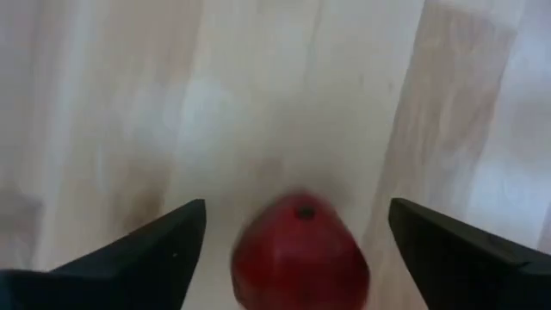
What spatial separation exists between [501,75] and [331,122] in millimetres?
87

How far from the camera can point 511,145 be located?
13.7 cm

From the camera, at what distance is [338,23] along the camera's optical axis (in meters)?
0.12

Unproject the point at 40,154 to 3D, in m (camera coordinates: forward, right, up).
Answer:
(0.111, -0.096, 0.001)

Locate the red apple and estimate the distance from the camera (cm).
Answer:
[300, 251], 8.7 cm

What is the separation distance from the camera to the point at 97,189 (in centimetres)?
11.5

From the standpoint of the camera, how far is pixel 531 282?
5.5cm

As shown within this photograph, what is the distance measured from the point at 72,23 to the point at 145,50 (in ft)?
0.09

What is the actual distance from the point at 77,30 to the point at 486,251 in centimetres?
15.3

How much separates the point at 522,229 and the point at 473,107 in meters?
0.07

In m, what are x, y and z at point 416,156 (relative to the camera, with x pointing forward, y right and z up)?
(0.131, 0.066, 0.001)

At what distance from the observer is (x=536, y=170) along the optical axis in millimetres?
140

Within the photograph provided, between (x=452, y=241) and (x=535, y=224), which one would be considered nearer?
(x=452, y=241)

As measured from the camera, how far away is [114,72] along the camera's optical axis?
11.2cm

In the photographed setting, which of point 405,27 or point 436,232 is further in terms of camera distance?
point 405,27

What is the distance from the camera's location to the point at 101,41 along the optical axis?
0.11m

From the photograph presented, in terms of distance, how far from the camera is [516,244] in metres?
0.07

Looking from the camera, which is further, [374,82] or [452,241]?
[374,82]
